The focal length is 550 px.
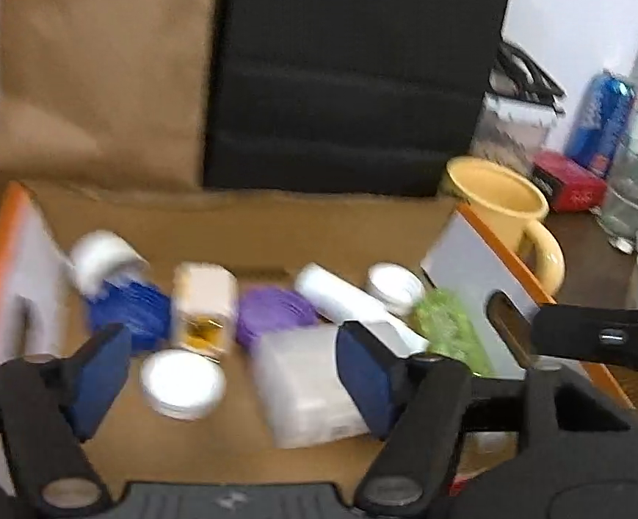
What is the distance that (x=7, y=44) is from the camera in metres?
0.425

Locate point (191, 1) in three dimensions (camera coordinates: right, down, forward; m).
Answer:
(-0.107, -0.223, 0.428)

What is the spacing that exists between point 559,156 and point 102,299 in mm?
632

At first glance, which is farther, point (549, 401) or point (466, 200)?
point (466, 200)

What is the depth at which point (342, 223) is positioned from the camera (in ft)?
1.345

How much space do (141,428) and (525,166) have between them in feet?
1.622

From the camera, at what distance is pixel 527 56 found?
0.586 metres

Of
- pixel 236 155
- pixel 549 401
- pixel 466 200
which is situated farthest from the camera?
pixel 236 155

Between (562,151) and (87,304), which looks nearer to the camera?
(87,304)

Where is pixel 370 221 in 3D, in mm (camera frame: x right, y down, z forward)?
(39, -28, 417)

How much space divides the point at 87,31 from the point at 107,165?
0.416 ft

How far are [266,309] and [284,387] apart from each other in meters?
0.081

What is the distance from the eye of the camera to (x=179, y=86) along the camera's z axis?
1.508 feet

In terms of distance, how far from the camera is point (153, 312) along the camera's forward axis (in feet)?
1.068

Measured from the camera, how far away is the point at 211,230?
380 millimetres

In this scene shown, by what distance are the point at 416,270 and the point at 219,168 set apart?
0.652ft

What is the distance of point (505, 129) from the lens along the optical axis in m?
0.542

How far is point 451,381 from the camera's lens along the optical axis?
0.097m

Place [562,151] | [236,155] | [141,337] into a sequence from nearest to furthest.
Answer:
1. [141,337]
2. [236,155]
3. [562,151]

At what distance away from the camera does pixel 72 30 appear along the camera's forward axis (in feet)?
1.385

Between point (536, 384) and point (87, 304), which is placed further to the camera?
point (87, 304)

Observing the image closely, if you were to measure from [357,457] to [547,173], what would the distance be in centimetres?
47.2

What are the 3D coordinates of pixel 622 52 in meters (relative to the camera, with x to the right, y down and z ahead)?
(0.441, -0.270, 0.647)
